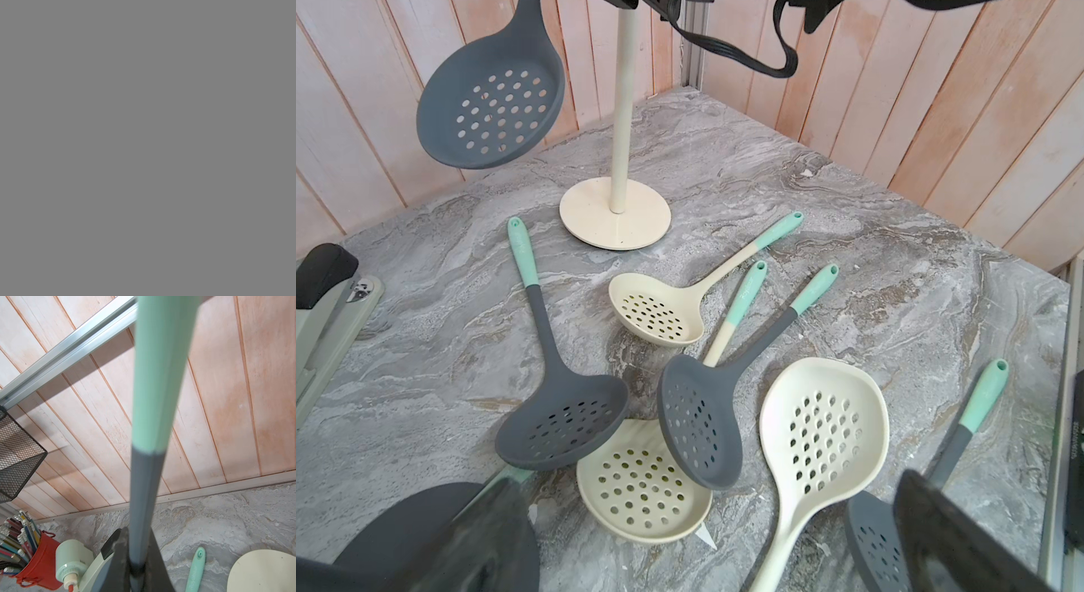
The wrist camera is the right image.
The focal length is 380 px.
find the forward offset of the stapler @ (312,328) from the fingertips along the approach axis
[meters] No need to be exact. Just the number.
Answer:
0.20
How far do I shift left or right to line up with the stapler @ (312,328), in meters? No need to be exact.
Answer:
left: 0.33
